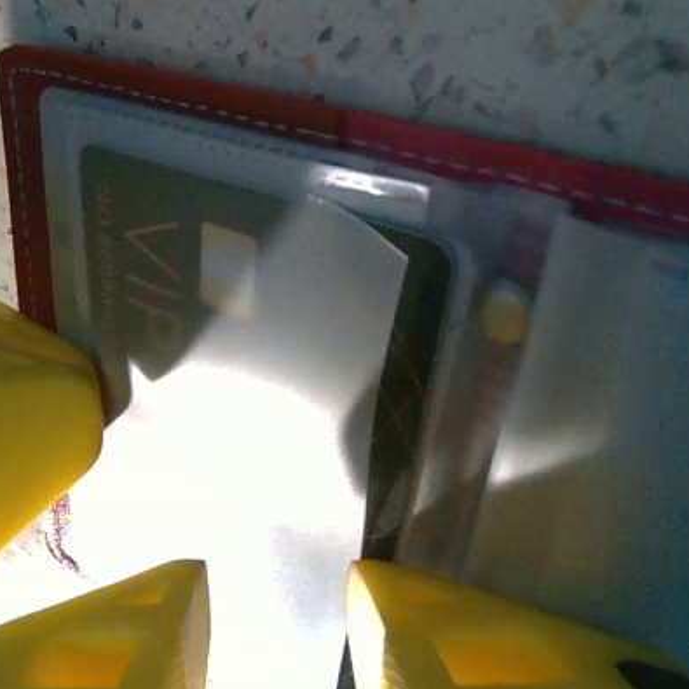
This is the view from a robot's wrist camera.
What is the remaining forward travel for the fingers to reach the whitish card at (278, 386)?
0.009 meters
